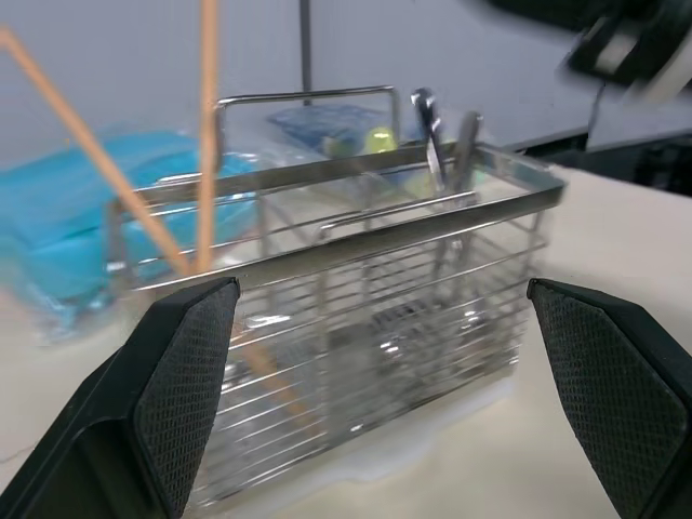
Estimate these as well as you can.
Query: So which is further, pixel x=555, y=372 or pixel x=532, y=247?
A: pixel x=555, y=372
B: pixel x=532, y=247
Result: B
Query: Please report the distance between the lens and the metal spoon at x=430, y=134.
A: 0.247 meters
B: 0.459 meters
C: 1.577 meters
D: 0.850 meters
Result: A
Query: Is pixel x=606, y=357 more distant from the camera than 0.14 meters?
A: No
B: Yes
Result: A
Query: I'd like the distance from the camera to pixel x=604, y=390.
A: 0.031 meters
B: 0.048 meters
C: 0.073 meters
Result: C
Query: So how far away from us is pixel x=301, y=186 in this picture?
A: 0.075 meters
B: 0.131 meters
C: 0.043 meters
D: 0.229 meters
Result: D
Query: What is the depth value of pixel x=275, y=493?
A: 0.440 meters
B: 0.896 meters
C: 0.216 meters
Result: C
